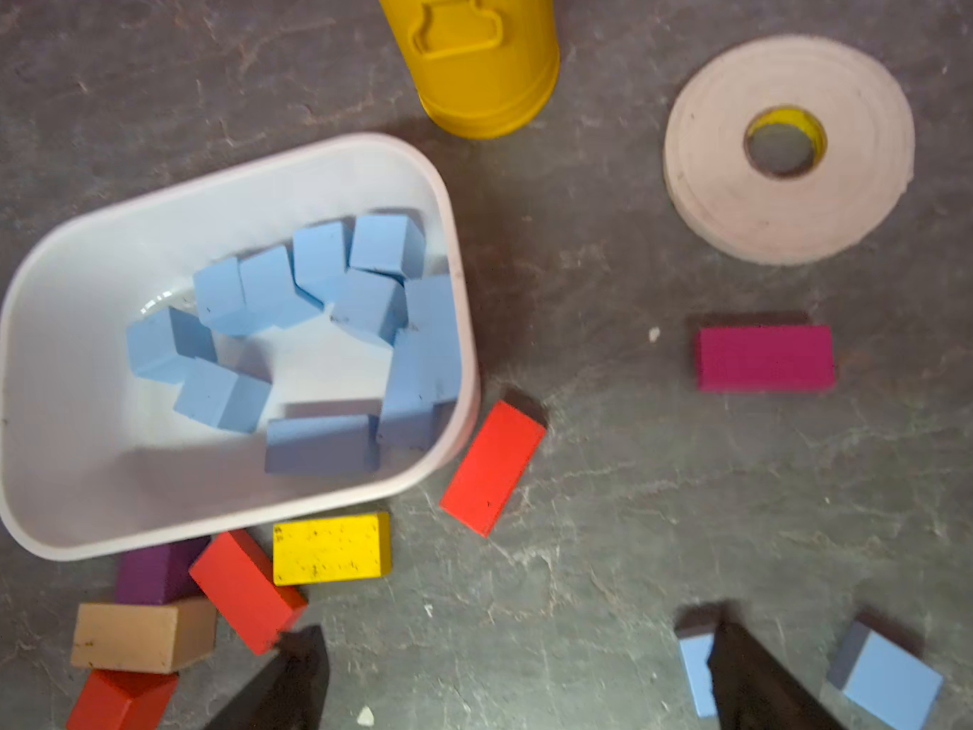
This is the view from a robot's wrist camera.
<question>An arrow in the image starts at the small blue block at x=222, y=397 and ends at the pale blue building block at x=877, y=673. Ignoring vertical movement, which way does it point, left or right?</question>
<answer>Right.</answer>
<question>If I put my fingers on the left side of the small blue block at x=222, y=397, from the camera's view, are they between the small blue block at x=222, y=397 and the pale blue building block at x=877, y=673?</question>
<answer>No.</answer>
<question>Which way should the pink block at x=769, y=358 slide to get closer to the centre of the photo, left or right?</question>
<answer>Left.</answer>
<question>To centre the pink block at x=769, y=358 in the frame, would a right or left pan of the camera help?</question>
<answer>Right.</answer>
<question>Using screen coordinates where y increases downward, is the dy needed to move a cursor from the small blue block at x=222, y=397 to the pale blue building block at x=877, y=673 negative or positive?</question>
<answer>Positive.</answer>
